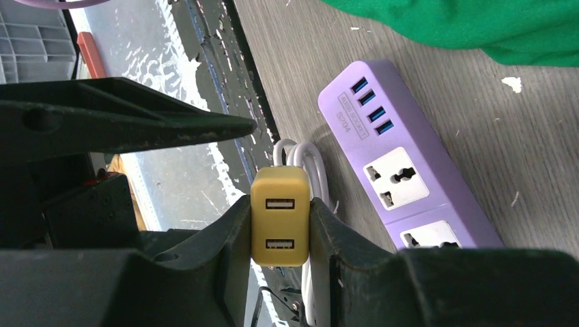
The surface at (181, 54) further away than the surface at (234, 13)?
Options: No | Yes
Yes
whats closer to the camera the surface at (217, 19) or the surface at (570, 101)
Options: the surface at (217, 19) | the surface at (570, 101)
the surface at (570, 101)
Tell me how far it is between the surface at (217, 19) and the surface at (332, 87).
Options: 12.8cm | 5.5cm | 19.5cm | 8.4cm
19.5cm
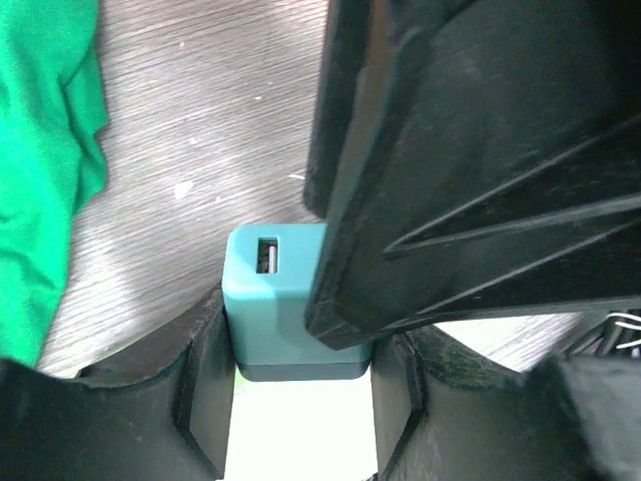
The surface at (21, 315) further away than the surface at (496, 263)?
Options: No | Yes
Yes
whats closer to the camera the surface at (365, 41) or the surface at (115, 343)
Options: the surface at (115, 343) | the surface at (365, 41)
the surface at (365, 41)
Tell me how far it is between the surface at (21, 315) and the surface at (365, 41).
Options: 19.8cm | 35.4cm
19.8cm
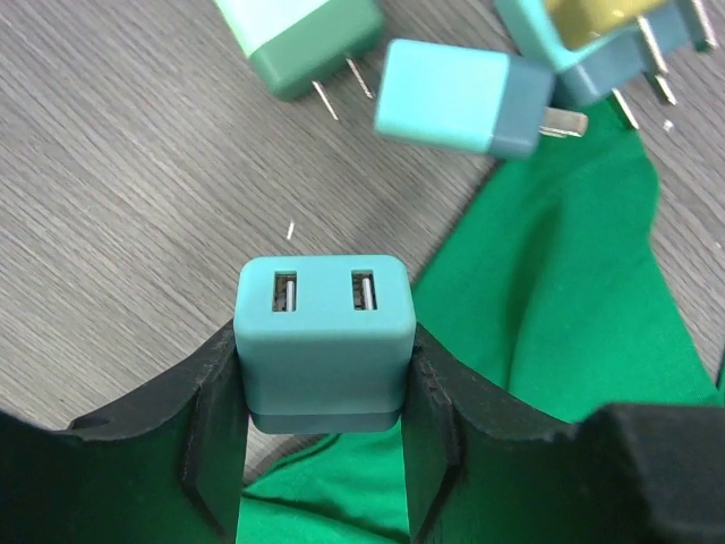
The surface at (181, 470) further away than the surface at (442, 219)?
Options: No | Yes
No
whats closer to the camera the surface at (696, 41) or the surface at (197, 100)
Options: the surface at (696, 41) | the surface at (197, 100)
the surface at (696, 41)
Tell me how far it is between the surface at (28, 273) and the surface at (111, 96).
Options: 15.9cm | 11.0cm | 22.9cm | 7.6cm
7.6cm
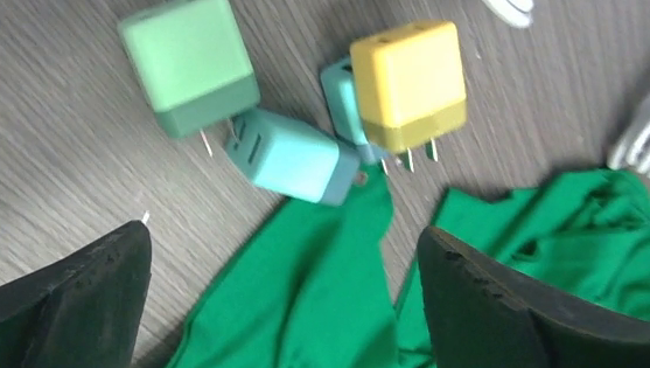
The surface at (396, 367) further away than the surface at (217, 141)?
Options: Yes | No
Yes
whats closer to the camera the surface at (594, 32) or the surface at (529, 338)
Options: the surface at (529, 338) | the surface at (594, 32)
the surface at (529, 338)
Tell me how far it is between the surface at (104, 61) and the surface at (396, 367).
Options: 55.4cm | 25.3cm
25.3cm
